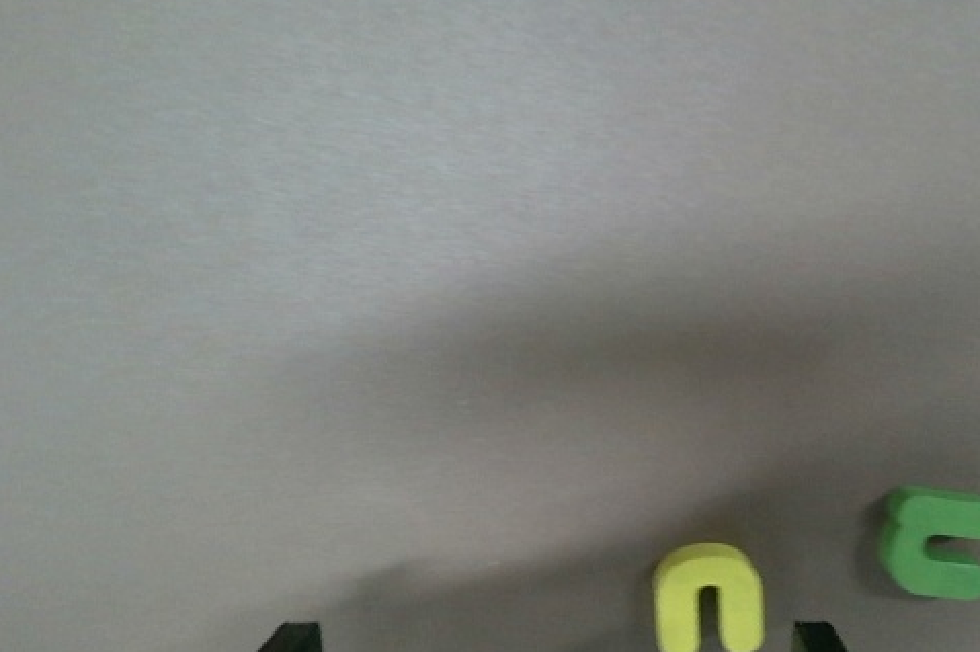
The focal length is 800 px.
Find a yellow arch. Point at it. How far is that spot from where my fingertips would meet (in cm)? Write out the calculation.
Where the fingertips would meet: at (559, 639), depth ~ 16.4 cm
Yellow arch: at (696, 566), depth ~ 17.7 cm
Forward = object depth - fingertip depth = 17.7 - 16.4 = 1.3 cm
Right of the fingertips ~ 3.0 cm
Down from the fingertips ~ -1.1 cm
Straight-line distance = sqrt(forward**2 + right**2 + down**2) = sqrt(1.3**2 + 3.0**2 + (-1.1)**2) = 3.4 cm
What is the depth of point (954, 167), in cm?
17.5
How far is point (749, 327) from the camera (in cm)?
17.7
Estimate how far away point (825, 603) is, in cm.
18.7
